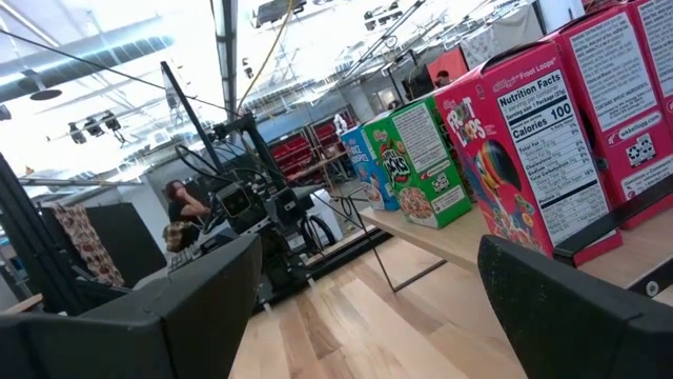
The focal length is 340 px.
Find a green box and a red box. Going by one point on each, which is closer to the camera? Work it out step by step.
Green box: at (410, 148), depth ~ 31.5 cm
Red box: at (508, 108), depth ~ 17.6 cm
Comparison: 17.6 < 31.5
Answer: red box
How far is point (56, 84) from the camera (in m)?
3.029
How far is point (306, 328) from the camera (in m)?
0.583
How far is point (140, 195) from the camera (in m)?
4.376
